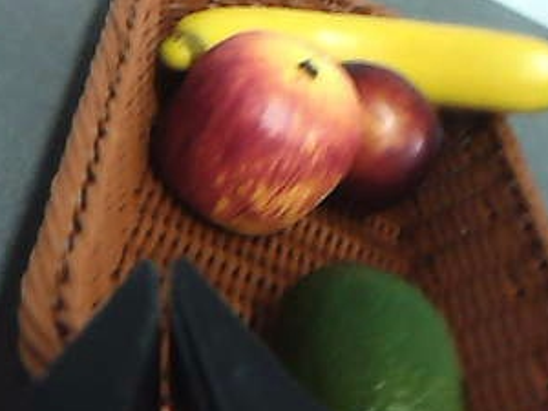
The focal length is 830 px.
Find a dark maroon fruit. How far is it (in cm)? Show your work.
Location: (399, 128)
Endpoints: (389, 197), (395, 71)
Span in pixels = sqrt((395 - 389)^2 + (197 - 71)^2) = 126 px
Physical span: about 5.2 cm
Depth = focal length * physical span / span in pixels = 830 * 5.2 / 126 = 34.3 cm
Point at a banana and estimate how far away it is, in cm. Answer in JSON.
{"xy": [389, 57], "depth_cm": 37.8}
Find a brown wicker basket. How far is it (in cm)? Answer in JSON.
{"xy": [88, 167], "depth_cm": 23.0}
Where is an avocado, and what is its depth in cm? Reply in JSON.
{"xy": [380, 375], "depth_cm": 23.1}
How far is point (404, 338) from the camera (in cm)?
24.0
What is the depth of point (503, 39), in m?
0.38
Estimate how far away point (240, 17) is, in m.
0.37
